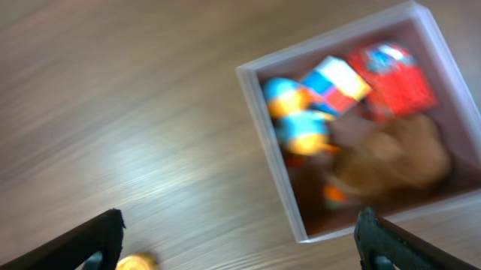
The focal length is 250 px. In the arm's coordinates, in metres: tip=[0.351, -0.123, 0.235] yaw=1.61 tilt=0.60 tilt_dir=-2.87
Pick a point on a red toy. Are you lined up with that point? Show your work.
Red toy: at (401, 97)
Where the gripper would land if it went straight down: (268, 182)
Offset right in the image ~ 0.150 m
Offset up in the image ~ 0.098 m
Image right, in the arm's axes = (cos(yaw), sin(yaw)) = (cos(1.61), sin(1.61)) = (-0.039, 0.999)
Image up, in the arm's axes = (-sin(yaw), cos(yaw)) = (-0.999, -0.039)
Move = offset right * image right + offset up * image up = 0.150 * (-0.039, 0.999) + 0.098 * (-0.999, -0.039) = (-0.104, 0.146) m
New position = tip + move = (0.351, -0.123) + (-0.104, 0.146) = (0.247, 0.023) m
Length of the move = sqrt((-0.104)**2 + 0.146**2) = 0.179 m
Lined up (within 0.02 m)? 0.179 >= 0.02, so no
